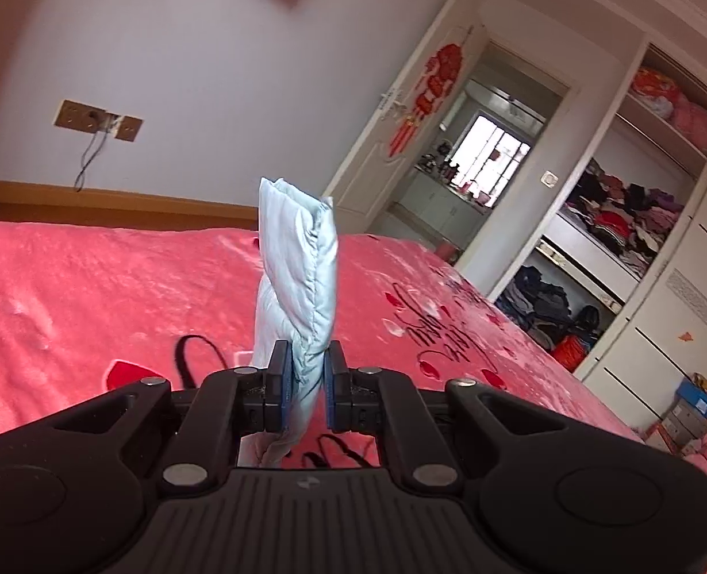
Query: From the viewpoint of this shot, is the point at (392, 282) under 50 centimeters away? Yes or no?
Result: no
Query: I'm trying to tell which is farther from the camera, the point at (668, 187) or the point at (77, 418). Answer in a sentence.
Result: The farther one is the point at (668, 187).
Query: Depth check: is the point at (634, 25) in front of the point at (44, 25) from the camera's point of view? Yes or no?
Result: no
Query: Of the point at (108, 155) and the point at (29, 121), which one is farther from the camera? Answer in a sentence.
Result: The point at (108, 155) is farther.
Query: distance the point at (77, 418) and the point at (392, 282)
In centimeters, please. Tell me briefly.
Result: Somewhere around 94 centimeters.
